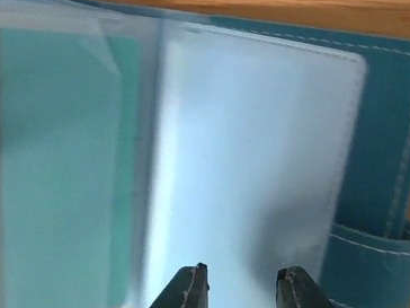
**How far off is the strap seen at (377, 265) from pixel (128, 175), in inches? Return JSON.**
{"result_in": 2.9}

**Distance of the strap seen at (377, 265) from the lens, in inches? Return JSON.**
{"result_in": 3.7}

**What is the depth value of the pale inner pocket seen at (253, 159), in inches? Return JSON.**
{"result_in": 4.2}

**Distance between pixel (118, 75) and the pale inner pocket seen at (253, 159) please
[inches] Return JSON.**
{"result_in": 1.8}

**Judging from the image, how far is pixel (71, 61) from pixel (30, 224), in inches? Return JSON.**
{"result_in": 1.8}

